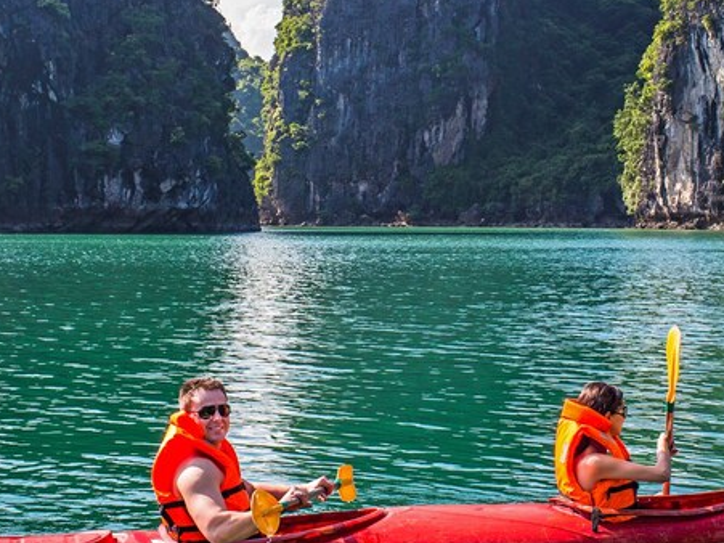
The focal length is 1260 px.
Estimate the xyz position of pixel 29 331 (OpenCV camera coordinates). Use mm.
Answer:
(-6869, 1233, 26401)

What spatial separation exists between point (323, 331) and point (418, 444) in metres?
12.0

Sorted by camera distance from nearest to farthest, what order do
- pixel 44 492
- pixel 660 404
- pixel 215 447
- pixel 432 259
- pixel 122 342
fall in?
1. pixel 215 447
2. pixel 44 492
3. pixel 660 404
4. pixel 122 342
5. pixel 432 259

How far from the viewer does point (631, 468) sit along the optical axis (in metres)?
9.11

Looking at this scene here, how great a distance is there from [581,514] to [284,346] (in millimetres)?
14928

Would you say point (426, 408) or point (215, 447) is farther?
point (426, 408)

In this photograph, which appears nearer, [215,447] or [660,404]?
[215,447]

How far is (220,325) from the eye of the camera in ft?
91.1

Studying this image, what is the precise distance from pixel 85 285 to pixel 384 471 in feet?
91.7

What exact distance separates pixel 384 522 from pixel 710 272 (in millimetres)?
37394

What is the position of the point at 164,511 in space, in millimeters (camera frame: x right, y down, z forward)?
(-1384, 1683, 8988)

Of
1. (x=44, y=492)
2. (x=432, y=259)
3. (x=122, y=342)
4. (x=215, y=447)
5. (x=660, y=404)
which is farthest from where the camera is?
(x=432, y=259)

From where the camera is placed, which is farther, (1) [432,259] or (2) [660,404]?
(1) [432,259]

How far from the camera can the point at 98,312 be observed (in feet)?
100

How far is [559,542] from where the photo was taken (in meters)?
9.11

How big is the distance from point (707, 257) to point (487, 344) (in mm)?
34776

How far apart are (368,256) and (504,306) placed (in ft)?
97.3

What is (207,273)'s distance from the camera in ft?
152

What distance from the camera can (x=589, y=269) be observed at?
47735 millimetres

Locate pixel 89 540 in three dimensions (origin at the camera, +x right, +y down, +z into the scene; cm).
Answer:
(-192, 189, 904)

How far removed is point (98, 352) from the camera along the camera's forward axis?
2298cm

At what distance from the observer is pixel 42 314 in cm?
3016

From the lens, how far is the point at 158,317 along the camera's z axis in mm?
29468
